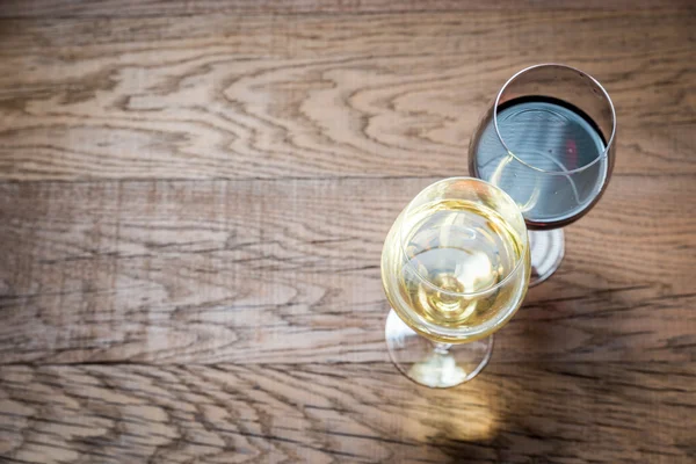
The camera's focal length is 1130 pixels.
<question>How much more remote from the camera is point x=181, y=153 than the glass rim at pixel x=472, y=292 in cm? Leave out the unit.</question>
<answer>17.1</answer>
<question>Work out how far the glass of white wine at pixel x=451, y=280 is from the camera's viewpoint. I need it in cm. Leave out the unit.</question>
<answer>64.1</answer>
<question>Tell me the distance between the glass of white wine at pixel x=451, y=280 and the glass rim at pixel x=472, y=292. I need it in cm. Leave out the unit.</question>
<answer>7.8</answer>
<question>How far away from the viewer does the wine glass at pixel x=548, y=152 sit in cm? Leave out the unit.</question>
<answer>64.7</answer>
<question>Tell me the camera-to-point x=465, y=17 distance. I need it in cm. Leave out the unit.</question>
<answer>74.3</answer>
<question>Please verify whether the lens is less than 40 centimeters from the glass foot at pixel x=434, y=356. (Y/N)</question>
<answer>N</answer>
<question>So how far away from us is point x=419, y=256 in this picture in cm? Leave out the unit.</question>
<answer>63.3</answer>
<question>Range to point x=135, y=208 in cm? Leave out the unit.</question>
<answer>72.6</answer>
